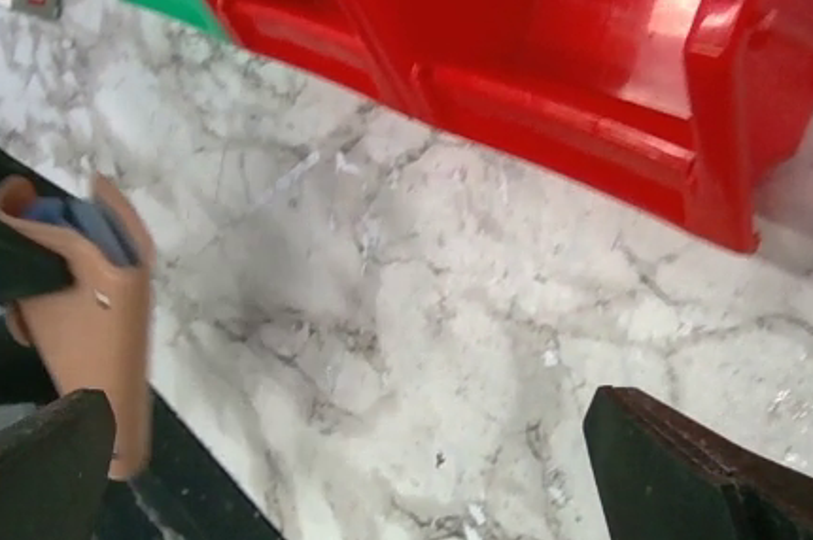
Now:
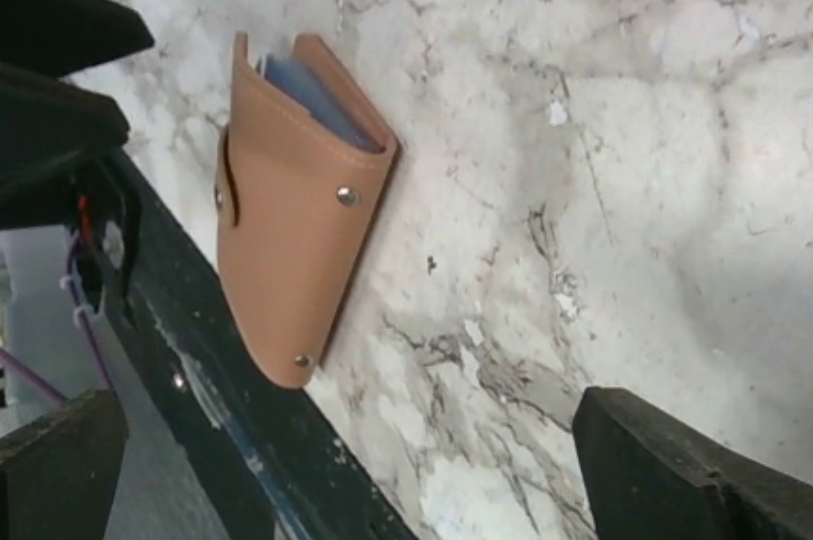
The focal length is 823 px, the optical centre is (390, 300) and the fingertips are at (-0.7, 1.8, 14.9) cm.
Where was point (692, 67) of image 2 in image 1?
[650, 339]
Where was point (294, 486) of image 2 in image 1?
out of view
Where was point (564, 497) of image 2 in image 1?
out of view
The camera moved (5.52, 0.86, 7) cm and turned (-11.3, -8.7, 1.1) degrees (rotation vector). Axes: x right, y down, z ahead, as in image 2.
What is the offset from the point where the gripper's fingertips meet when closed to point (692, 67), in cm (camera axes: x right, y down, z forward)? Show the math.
In image 1: (650, 339)
Lens distortion: small
With the camera's turn undone = (650, 339) rotated by (11.3, 8.7, -1.1) degrees = (799, 166)
Disparity in x = 799 - 692 = 107 px
Pixels from centre = 799 - 390 = 409 px
Depth = (focal length · move right - pixels from centre · move ahead) / disparity = (823 · 5.52 - 409 · 7) / 107 = (4542.96 - 2863) / 107 = 1679.96 / 107 = 15.7 cm
Right of the camera = (x - centre x) · depth / focal length = (692 - 390) · 15.7 / 823 = 5.8 cm
Down from the camera = (y - centre y) · depth / focal length = (67 - 300) · 15.7 / 823 = -4.4 cm
Offset = (right, down, depth) - fingertips = (5.8, -4.4, 15.7) - (-0.7, 1.8, 14.9) = (6.5, -6.2, 0.8) cm
Between the fingers? no
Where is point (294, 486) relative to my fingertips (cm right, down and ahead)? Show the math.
In image 1: out of view, so can't triangulate
Depth by eye ≈ 35.2 cm
Right of the camera = (x - centre x) · depth / focal length = (294 - 390) · 35.2 / 823 = -4.1 cm
Down from the camera = (y - centre y) · depth / focal length = (486 - 300) · 35.2 / 823 = 8.0 cm
Offset = (right, down, depth) - fingertips = (-4.1, 8.0, 35.2) - (-0.7, 1.8, 14.9) = (-3.4, 6.2, 20.3) cm
Between the fingers? no
